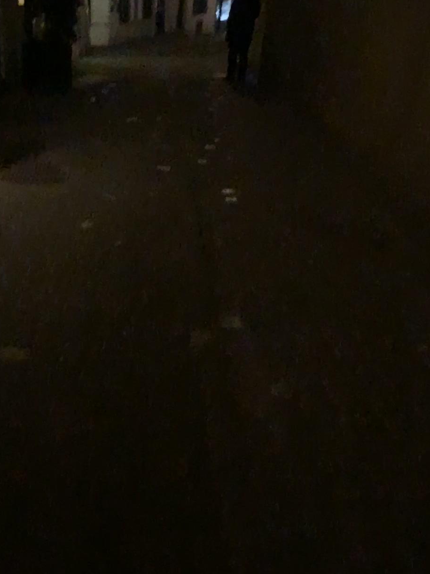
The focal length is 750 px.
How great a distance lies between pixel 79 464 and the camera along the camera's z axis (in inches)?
86.7

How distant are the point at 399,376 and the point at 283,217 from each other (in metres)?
1.90

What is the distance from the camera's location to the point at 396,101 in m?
4.59

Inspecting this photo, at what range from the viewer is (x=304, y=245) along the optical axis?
4095 mm

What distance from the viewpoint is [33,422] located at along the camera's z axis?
2383mm

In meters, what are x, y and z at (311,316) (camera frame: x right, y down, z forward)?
(0.42, 0.13, 3.28)

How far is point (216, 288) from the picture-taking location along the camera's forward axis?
3524 millimetres

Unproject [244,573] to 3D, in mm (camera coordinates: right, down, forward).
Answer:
(72, 704, 1878)

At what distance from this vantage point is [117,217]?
14.5 feet

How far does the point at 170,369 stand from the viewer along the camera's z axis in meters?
2.80

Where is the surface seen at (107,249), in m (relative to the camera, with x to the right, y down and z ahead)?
(-0.56, -0.20, 3.89)

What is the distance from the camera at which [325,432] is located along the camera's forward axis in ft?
8.09

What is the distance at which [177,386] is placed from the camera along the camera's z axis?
2683mm
